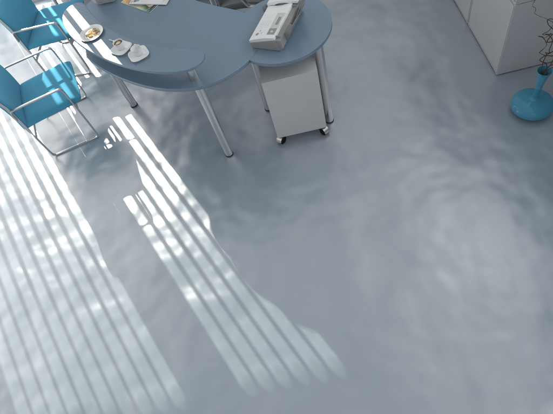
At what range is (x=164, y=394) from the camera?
8.83ft

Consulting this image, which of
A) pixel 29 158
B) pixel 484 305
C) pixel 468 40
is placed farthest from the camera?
pixel 29 158

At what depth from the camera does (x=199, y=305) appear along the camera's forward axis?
2.92 meters

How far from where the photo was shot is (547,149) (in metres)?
3.01

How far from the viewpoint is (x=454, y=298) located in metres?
2.65

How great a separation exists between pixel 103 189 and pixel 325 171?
5.38ft

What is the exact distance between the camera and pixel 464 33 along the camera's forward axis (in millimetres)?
3645

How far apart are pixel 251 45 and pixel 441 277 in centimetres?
176

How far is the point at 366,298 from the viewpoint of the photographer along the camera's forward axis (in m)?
2.74

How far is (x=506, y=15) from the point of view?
9.93 feet

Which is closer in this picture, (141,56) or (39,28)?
(141,56)

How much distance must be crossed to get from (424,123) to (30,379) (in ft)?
9.85

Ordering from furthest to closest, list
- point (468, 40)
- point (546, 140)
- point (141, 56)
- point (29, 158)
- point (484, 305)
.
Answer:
point (29, 158) > point (468, 40) > point (546, 140) > point (141, 56) > point (484, 305)

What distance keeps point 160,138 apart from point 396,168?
1.79 m

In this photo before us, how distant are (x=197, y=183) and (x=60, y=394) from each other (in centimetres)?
157

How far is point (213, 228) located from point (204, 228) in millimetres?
60

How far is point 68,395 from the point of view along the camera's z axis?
9.17ft

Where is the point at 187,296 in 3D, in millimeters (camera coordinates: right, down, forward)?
(-551, 558, 2970)

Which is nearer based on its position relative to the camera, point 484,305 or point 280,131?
point 484,305

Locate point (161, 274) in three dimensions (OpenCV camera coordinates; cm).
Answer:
(-74, 43, 309)

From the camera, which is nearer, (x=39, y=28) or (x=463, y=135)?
(x=463, y=135)

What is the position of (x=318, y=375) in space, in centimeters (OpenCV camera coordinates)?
(23, 91, 258)

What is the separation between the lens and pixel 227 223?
3184 mm
